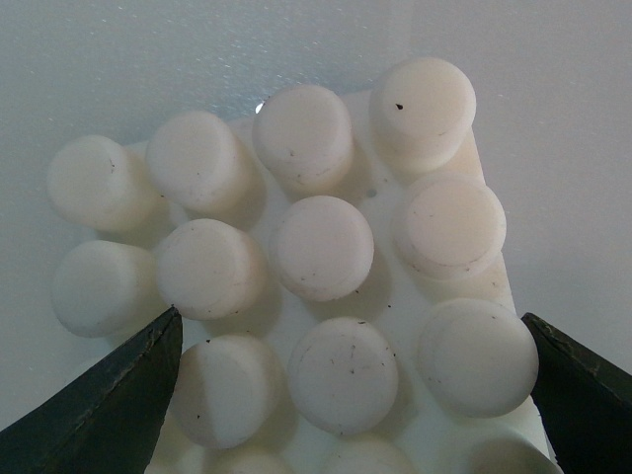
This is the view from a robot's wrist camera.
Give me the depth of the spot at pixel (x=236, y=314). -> The spot at pixel (x=236, y=314) sits about 11.1 cm away.
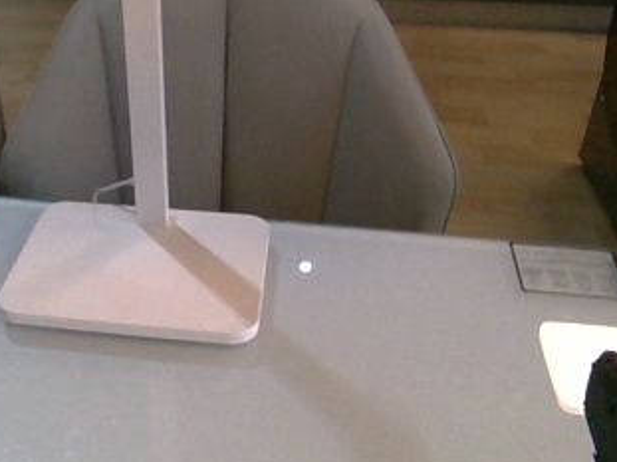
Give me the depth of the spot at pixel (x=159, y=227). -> The spot at pixel (x=159, y=227) sits about 73.8 cm away.
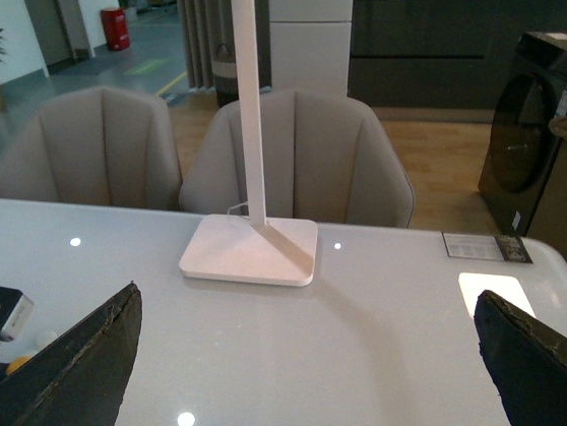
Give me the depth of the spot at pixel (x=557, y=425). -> The spot at pixel (x=557, y=425) sits about 7.6 cm away.
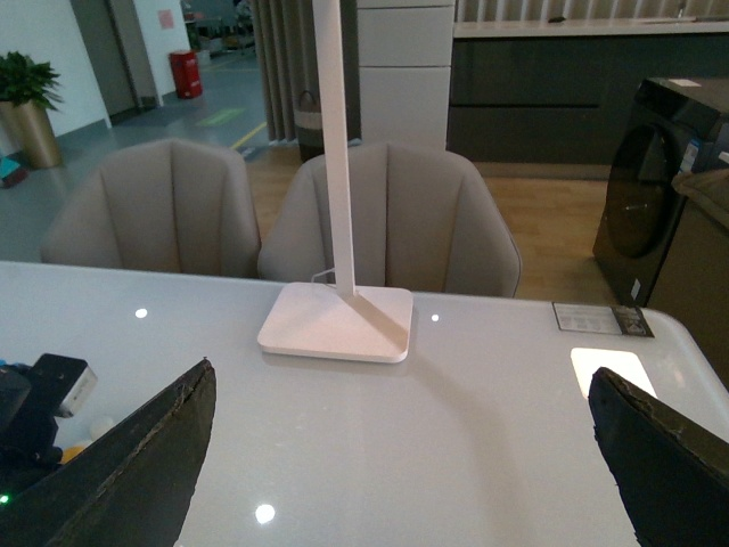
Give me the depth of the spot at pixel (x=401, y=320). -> The spot at pixel (x=401, y=320) sits about 69.3 cm away.
